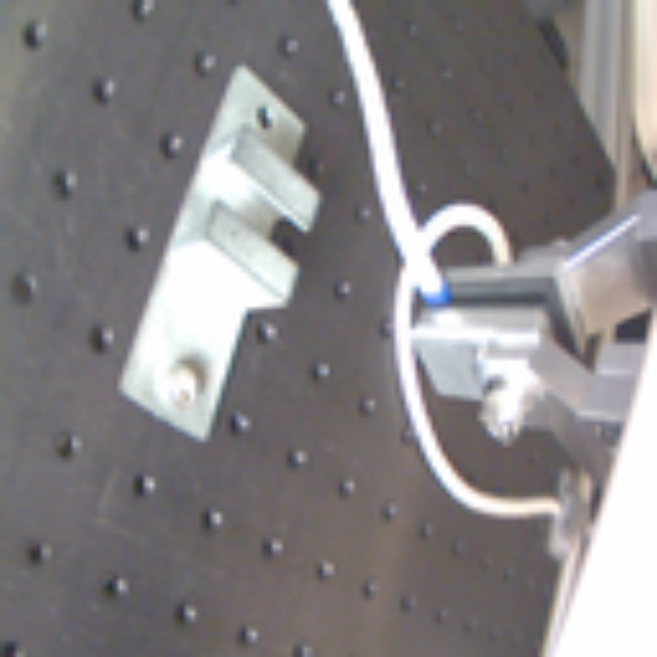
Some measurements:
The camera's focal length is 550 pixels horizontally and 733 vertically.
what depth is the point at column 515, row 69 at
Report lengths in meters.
0.278
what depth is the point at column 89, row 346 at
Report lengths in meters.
0.146
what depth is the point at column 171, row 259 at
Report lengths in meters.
0.158
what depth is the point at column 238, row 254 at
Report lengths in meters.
0.144
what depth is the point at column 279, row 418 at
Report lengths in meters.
0.184
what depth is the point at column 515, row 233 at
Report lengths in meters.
0.272
